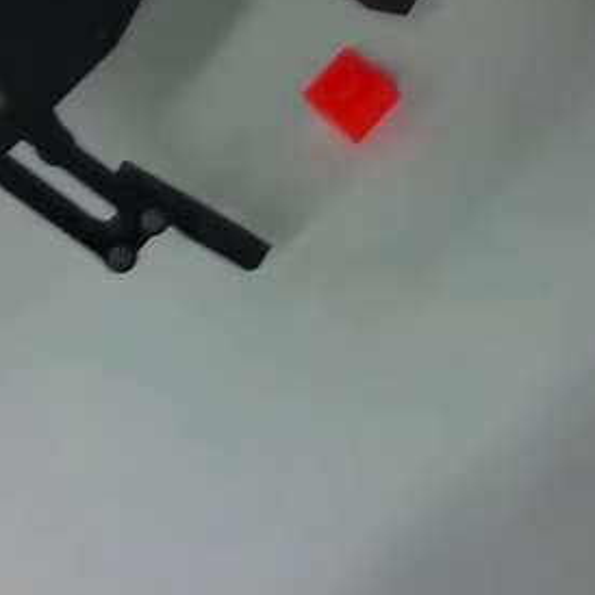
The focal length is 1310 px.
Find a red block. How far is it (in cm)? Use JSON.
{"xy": [350, 98], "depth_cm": 30.7}
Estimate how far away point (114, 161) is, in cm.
34.0
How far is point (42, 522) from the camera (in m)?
0.311
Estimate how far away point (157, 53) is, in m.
0.347
